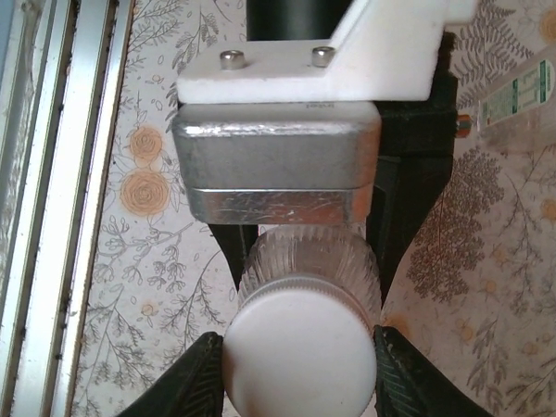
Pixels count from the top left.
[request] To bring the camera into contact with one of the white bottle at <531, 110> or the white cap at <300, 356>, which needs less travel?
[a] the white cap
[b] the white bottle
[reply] a
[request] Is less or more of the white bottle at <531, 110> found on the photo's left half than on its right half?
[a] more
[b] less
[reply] b
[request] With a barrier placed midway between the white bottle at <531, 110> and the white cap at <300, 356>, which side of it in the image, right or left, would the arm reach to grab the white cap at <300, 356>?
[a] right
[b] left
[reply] b
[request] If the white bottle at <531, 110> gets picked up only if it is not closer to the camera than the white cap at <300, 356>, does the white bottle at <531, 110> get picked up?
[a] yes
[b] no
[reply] a
